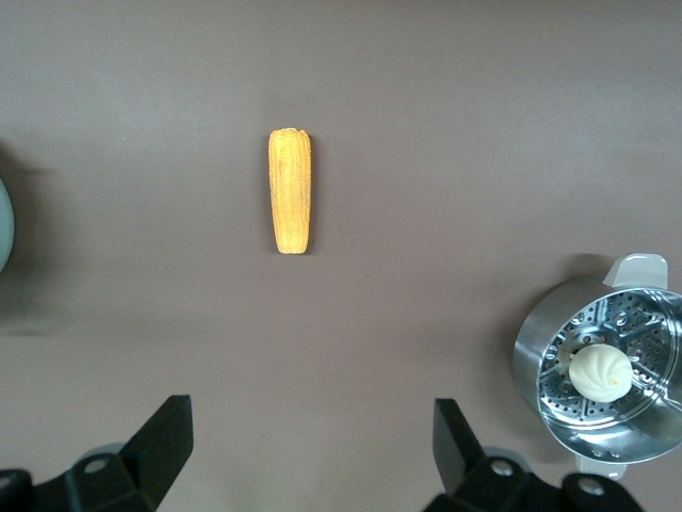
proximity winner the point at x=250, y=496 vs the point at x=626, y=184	The point at x=626, y=184
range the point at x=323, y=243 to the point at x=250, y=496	41.4 cm
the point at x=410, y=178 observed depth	54.3 cm
